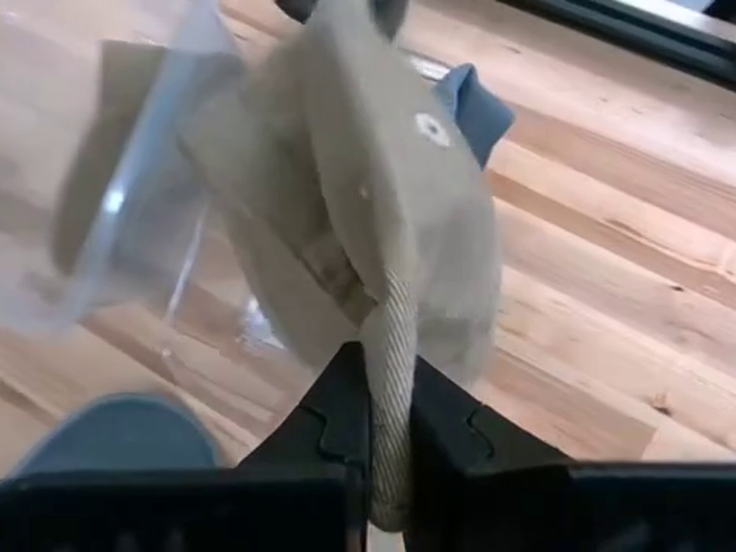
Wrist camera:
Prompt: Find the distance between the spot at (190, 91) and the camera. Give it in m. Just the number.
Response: 0.298

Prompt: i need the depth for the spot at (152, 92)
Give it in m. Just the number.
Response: 0.281

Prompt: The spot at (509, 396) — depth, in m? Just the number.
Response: 0.390

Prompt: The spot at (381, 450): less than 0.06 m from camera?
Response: no

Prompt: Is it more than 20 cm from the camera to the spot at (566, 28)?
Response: yes

